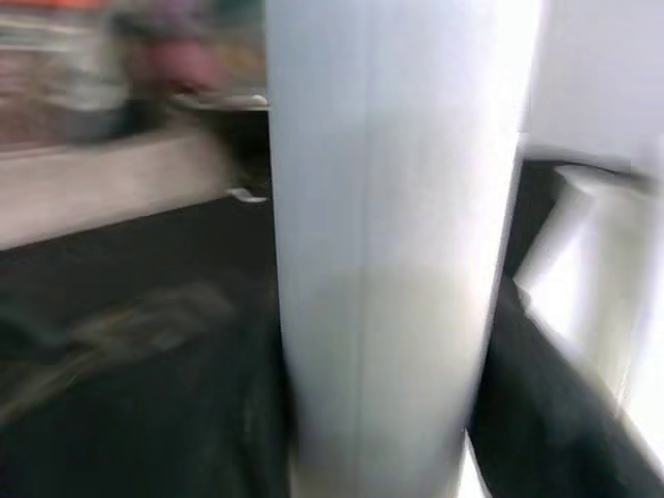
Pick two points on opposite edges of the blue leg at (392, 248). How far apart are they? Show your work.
Physical size ≈ 3.6 cm
Opposite edges: (277, 248), (503, 248)
Size in pixels = 503 - 277 = 226 px
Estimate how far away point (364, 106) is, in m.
0.053
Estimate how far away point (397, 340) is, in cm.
6.1
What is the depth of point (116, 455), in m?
0.052
